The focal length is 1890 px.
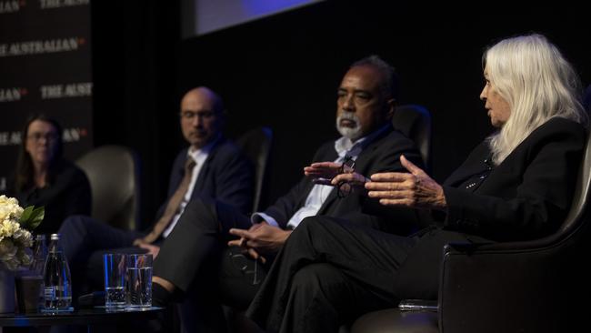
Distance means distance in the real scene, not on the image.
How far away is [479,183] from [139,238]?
3975mm

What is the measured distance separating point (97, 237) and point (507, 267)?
434 cm

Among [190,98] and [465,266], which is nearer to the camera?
[465,266]

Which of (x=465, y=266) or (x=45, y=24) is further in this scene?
(x=45, y=24)

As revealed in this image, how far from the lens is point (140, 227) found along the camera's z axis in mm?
10062

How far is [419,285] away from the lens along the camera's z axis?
17.1ft

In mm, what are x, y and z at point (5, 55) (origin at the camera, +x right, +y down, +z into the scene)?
(-1927, -741, 12547)

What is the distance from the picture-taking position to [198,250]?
22.0ft

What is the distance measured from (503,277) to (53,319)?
4.34ft

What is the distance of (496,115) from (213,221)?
155cm

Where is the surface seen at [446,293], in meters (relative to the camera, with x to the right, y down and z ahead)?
(0.38, 0.32, 4.68)

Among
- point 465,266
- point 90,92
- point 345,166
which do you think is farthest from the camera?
point 90,92

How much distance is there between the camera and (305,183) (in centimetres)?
790

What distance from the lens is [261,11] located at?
431 inches

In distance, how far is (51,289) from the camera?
5.71m

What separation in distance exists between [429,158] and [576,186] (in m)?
2.61

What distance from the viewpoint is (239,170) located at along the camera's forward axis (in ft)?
28.7

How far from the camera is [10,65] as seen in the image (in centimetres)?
1251

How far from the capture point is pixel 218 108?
9.62 m

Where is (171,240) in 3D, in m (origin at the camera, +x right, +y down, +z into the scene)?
(-0.45, 0.27, 6.76)

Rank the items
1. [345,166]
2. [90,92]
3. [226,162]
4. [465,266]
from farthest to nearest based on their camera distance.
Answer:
1. [90,92]
2. [226,162]
3. [345,166]
4. [465,266]

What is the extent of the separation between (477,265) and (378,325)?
44 cm

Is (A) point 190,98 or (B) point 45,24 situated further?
(B) point 45,24
